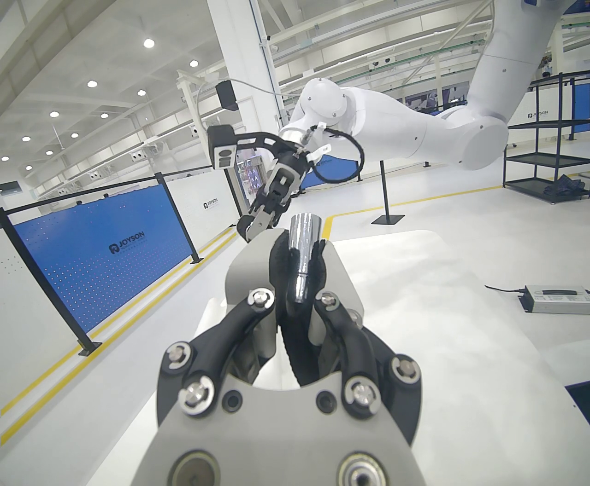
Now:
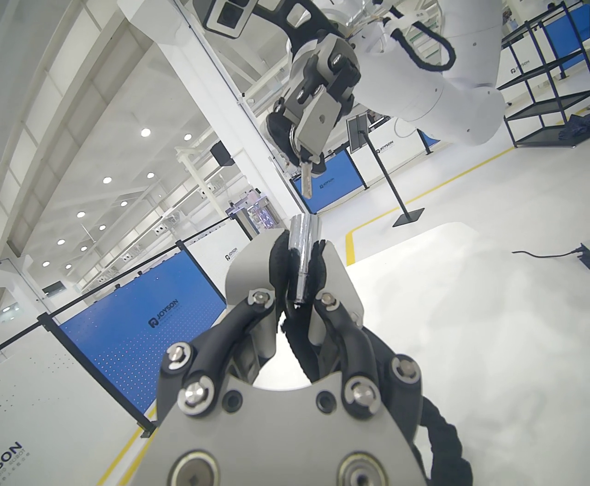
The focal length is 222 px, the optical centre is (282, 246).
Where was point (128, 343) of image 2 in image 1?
[83, 262]
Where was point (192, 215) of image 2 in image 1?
[177, 151]
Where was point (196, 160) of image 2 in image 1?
[197, 92]
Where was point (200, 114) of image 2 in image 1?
[216, 43]
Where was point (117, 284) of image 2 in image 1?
[78, 201]
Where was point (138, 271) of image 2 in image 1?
[104, 193]
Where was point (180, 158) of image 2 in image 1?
[180, 84]
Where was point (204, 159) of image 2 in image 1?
[206, 93]
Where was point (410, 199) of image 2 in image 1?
[395, 204]
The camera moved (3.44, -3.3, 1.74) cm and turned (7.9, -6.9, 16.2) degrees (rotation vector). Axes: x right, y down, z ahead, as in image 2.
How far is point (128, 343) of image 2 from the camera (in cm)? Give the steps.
In image 1: (83, 262)
Lens distortion: too large to triangulate
Depth ≈ 184.8 cm
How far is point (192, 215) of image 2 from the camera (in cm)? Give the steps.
In image 1: (177, 151)
Lens distortion: small
With the camera's turn undone = (177, 151) rotated by (-7.9, 6.9, -16.2) degrees = (195, 215)
Parallax in x = 195 - 192 = 3 px, too small to triangulate
Depth ≈ 585.9 cm
